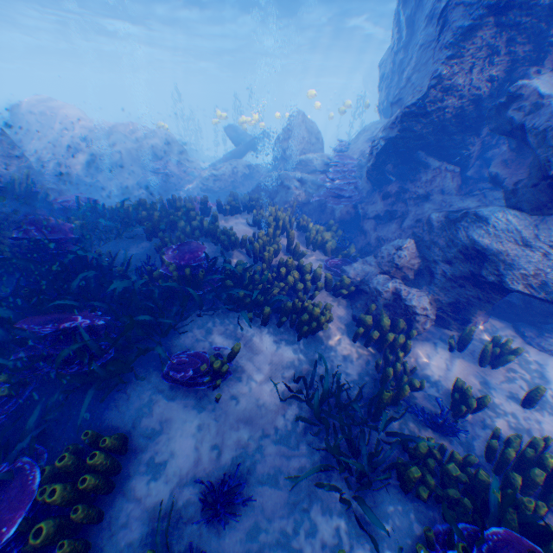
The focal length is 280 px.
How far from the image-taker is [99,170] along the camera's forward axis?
15781 millimetres

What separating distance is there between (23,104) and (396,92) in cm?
2247

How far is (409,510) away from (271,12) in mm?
31899

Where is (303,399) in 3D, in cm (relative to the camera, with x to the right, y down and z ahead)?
(48, 219, 492)

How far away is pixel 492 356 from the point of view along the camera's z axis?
5.73 metres

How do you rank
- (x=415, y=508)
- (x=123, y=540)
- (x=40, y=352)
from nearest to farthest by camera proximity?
(x=123, y=540), (x=415, y=508), (x=40, y=352)

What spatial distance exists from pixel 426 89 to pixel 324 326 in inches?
232

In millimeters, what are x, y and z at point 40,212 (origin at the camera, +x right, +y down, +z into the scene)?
(-5939, -1618, 6949)

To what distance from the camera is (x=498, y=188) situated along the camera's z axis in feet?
22.7

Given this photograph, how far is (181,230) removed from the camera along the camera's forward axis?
7.56 metres

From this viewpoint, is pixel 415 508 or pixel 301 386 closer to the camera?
pixel 415 508

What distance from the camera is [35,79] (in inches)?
2709

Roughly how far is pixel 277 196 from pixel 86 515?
979cm

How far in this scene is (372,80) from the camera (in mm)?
38625

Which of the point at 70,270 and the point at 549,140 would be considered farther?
the point at 70,270

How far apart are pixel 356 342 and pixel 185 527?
4.28 m

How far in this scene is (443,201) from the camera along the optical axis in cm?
692

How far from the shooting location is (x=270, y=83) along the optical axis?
6172cm

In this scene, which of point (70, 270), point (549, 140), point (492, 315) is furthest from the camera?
point (492, 315)

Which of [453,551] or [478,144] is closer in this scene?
[453,551]

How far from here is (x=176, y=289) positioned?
5.57 metres

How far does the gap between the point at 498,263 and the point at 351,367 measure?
3.42m

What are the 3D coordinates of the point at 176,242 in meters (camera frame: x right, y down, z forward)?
(-2.64, -0.90, 7.31)
